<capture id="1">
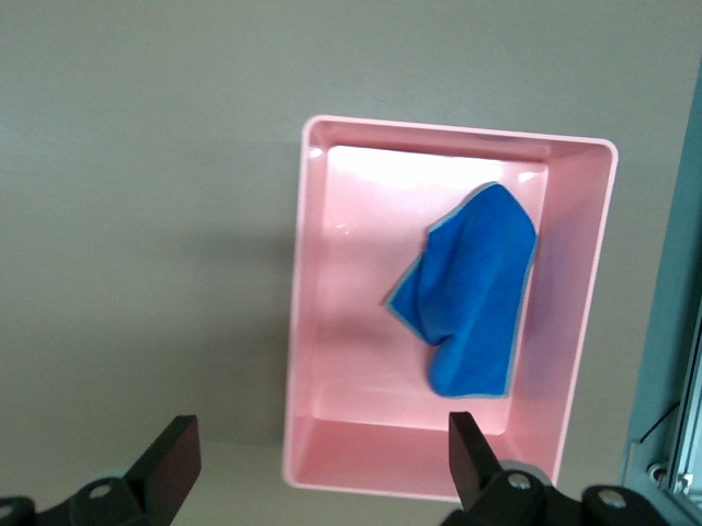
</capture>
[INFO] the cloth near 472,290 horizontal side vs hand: right
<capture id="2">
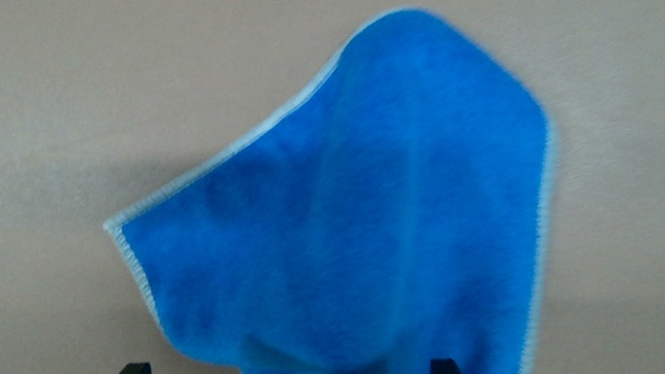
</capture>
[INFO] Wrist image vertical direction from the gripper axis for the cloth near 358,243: up
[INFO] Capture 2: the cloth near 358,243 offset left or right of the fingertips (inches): 1.0 right
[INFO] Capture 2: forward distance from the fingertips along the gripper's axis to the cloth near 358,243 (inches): 1.6
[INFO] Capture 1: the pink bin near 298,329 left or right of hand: left
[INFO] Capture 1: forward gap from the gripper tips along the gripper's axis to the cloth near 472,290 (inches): 8.7
